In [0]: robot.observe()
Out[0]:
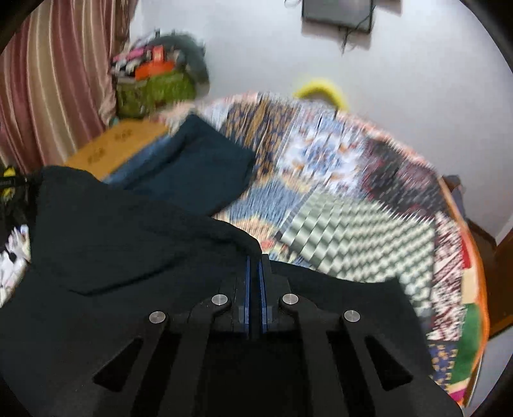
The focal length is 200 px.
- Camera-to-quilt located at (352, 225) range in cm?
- From the lens, the quilt located at (352, 225) is about 28.2 cm away.
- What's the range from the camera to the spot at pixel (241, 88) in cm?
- The distance between the lens and the spot at pixel (241, 88) is 126.4 cm.
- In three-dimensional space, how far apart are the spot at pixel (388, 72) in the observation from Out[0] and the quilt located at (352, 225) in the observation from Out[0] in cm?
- Straight-line distance, the spot at pixel (388, 72) in the observation from Out[0] to the quilt located at (352, 225) in the observation from Out[0]: 114.2 cm.
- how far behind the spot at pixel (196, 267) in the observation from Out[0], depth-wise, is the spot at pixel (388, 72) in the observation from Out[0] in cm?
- The depth offset of the spot at pixel (388, 72) in the observation from Out[0] relative to the spot at pixel (196, 267) in the observation from Out[0] is 56.9 cm.
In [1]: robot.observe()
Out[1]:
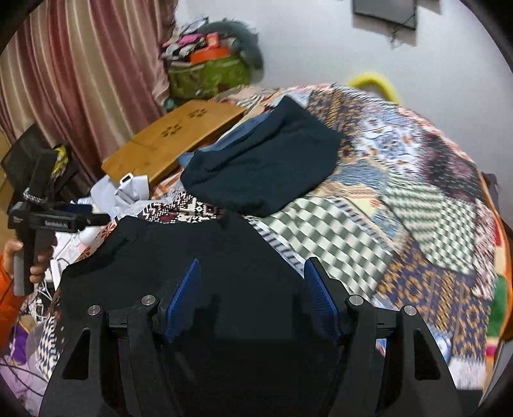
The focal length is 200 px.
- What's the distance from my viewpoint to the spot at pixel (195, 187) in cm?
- The estimated depth of the spot at pixel (195, 187) from the camera is 38.2 cm.
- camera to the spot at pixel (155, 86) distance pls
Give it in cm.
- The camera sees the spot at pixel (155, 86) at a depth of 129.4 cm.
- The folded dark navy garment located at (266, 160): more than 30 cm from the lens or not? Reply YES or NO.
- YES.
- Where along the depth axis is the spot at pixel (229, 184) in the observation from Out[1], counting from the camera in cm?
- The range from the camera to the spot at pixel (229, 184) in the observation from Out[1] is 36.7 cm.
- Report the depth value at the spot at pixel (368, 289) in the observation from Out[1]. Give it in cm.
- The spot at pixel (368, 289) in the observation from Out[1] has a depth from the camera of 20.6 cm.
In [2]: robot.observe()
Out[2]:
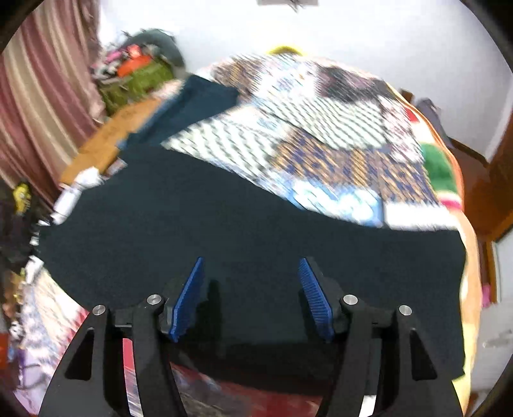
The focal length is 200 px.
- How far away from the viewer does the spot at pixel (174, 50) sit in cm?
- The spot at pixel (174, 50) is at a depth of 111.2 cm.
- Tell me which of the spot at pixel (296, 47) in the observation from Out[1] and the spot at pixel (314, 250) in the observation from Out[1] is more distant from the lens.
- Between the spot at pixel (314, 250) in the observation from Out[1] and the spot at pixel (296, 47) in the observation from Out[1], the one that lies farther from the camera is the spot at pixel (296, 47) in the observation from Out[1].
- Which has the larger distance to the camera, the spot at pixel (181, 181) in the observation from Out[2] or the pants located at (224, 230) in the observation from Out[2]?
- Between the spot at pixel (181, 181) in the observation from Out[2] and the pants located at (224, 230) in the observation from Out[2], the more distant from the lens is the spot at pixel (181, 181) in the observation from Out[2].
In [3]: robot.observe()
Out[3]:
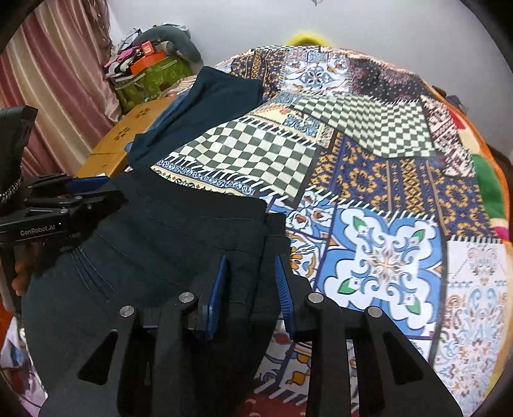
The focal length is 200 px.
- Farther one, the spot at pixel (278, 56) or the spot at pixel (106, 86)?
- Comparing the spot at pixel (106, 86) and the spot at pixel (278, 56), the more distant object is the spot at pixel (106, 86).
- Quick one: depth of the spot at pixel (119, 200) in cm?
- From the lens, the spot at pixel (119, 200) is about 17.2 cm away.
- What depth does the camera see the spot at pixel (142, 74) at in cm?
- From the lens, the spot at pixel (142, 74) is about 102.9 cm away.
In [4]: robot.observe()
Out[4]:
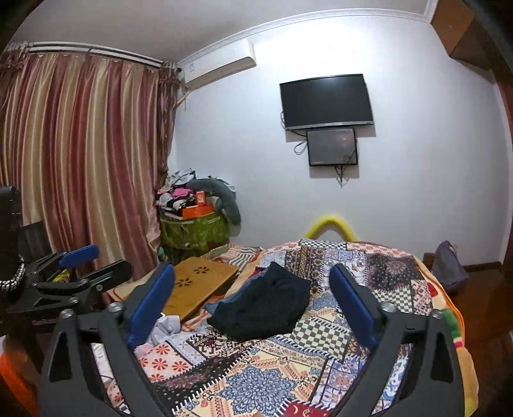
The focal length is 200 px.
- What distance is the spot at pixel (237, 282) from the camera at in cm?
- The spot at pixel (237, 282) sits 82.5 cm from the camera.
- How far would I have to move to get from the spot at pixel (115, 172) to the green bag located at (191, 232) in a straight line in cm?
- Going straight from the spot at pixel (115, 172) to the green bag located at (191, 232) covers 89.4 cm.
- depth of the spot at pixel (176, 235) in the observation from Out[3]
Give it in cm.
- The photo places the spot at pixel (176, 235) in the observation from Out[3] at a depth of 14.9 cm.
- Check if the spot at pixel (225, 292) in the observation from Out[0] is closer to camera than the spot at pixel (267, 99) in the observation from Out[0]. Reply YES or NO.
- YES.
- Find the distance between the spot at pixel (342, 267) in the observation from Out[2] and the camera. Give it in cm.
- The camera sees the spot at pixel (342, 267) in the observation from Out[2] at a depth of 16.7 cm.
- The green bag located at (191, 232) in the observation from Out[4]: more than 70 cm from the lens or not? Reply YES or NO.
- YES.
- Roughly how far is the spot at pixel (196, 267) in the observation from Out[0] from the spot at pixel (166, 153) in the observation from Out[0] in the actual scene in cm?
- As the crow flies, the spot at pixel (196, 267) in the observation from Out[0] to the spot at pixel (166, 153) in the observation from Out[0] is 29.9 cm.
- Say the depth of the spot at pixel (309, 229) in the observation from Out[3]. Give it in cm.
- The camera depth at the spot at pixel (309, 229) in the observation from Out[3] is 18.8 cm.
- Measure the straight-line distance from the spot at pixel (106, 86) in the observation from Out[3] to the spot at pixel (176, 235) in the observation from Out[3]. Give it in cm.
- The distance separating the spot at pixel (106, 86) in the observation from Out[3] and the spot at pixel (176, 235) in the observation from Out[3] is roughly 192.9 cm.
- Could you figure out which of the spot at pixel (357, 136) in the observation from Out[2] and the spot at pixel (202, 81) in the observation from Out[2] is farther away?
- Checking the spot at pixel (357, 136) in the observation from Out[2] against the spot at pixel (202, 81) in the observation from Out[2], the farther from the camera turns out to be the spot at pixel (202, 81) in the observation from Out[2].
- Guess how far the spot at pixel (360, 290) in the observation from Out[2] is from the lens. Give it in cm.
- The photo places the spot at pixel (360, 290) in the observation from Out[2] at a depth of 14.8 cm.
